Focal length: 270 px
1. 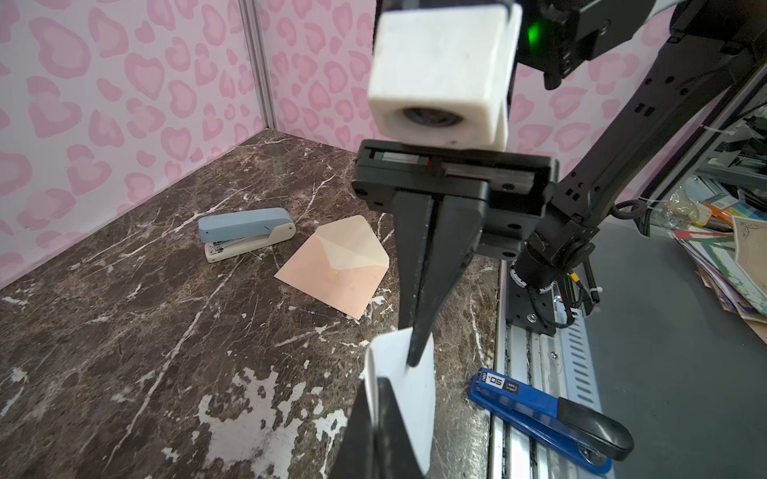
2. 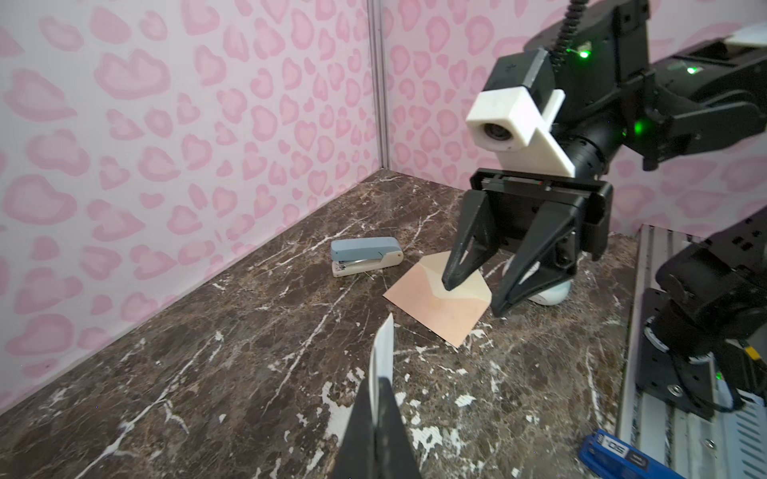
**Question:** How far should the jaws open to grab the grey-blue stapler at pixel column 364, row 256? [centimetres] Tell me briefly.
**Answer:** About 6.8 centimeters, judging by the image.

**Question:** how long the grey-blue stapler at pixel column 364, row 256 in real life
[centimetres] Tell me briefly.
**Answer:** About 14.8 centimeters.

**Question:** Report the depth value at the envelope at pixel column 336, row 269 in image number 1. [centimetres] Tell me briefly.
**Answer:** Roughly 46.4 centimeters from the viewpoint.

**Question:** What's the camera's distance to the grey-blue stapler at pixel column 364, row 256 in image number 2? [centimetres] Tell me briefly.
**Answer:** 54.7 centimeters from the camera.

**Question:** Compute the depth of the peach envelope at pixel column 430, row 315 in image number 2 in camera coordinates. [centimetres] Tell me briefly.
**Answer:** Estimated at 47.3 centimeters.

